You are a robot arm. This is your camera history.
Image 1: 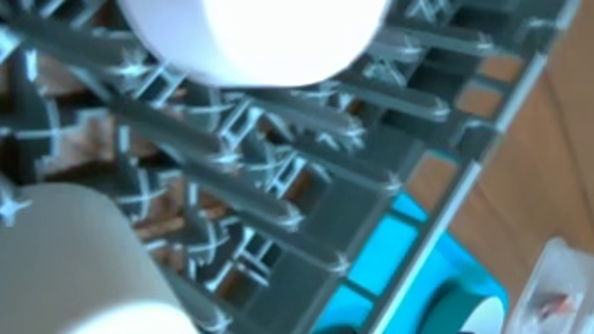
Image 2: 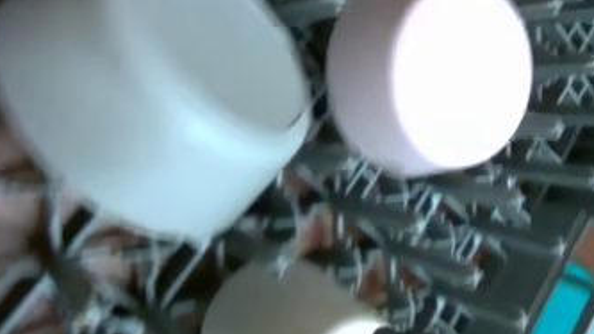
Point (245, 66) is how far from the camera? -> Around 22.6 centimeters
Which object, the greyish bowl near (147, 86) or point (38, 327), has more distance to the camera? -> Point (38, 327)
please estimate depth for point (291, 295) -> Around 27.6 centimeters
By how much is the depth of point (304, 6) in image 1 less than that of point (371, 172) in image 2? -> 13.1 centimeters
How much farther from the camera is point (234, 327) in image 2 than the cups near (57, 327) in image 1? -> 9.6 centimeters
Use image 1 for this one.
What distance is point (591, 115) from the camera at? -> Around 65.8 centimeters
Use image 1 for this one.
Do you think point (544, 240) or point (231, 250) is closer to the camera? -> Point (231, 250)
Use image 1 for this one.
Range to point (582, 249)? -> Around 95.5 centimeters
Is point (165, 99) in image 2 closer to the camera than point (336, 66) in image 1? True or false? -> True
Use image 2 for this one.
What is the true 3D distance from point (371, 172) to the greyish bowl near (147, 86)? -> Around 19.8 centimeters
